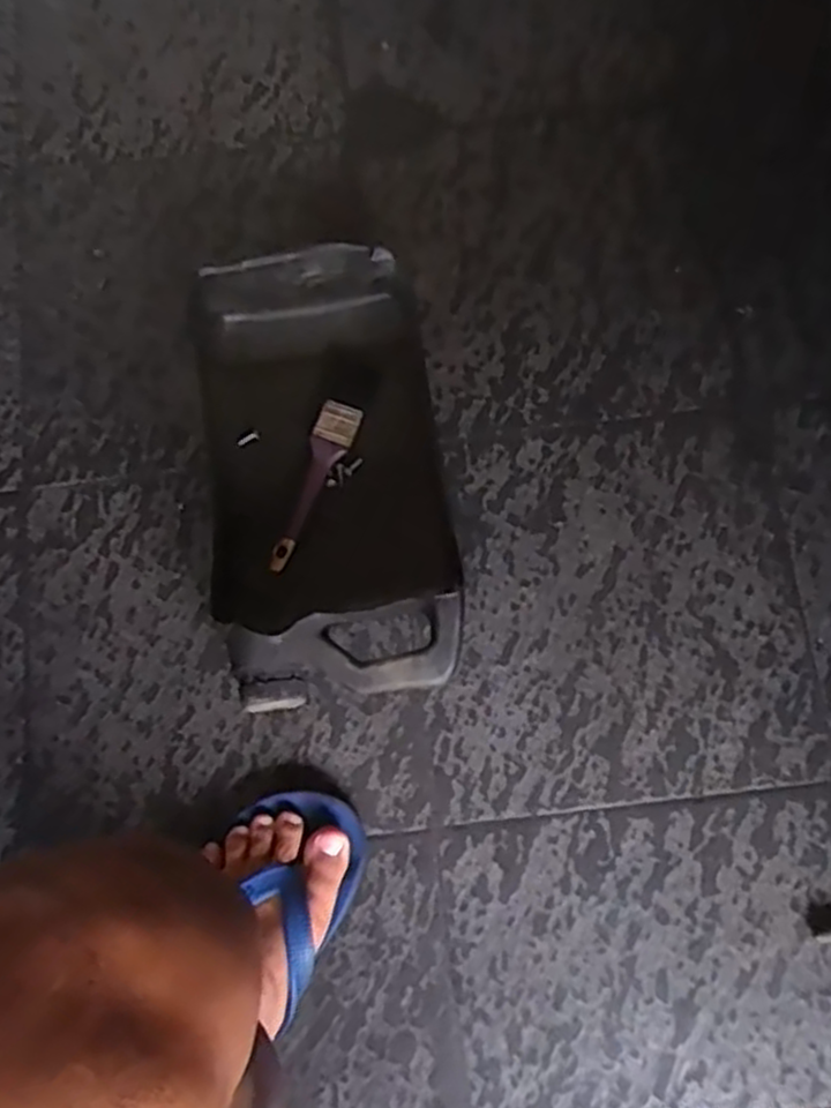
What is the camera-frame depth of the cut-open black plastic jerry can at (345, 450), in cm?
65.5
